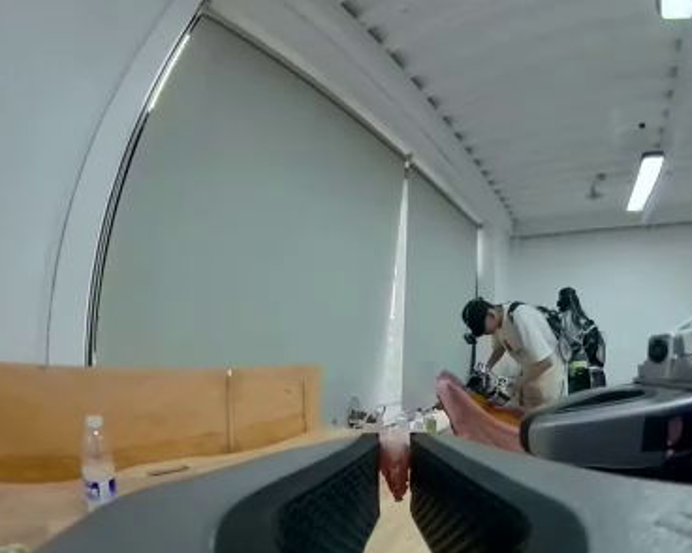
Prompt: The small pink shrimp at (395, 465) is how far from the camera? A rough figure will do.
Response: 0.1 metres.

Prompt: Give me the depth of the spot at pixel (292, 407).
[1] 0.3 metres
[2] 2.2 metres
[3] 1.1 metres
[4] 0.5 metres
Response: 3

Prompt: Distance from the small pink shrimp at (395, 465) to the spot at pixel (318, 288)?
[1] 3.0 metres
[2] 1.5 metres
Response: 2

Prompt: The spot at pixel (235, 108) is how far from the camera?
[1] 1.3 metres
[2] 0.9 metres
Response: 1

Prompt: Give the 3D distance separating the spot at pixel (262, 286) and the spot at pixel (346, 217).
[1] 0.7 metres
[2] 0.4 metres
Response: 1

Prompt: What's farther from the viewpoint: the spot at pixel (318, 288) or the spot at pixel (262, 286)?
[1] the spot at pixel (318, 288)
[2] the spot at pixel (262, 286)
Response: 1

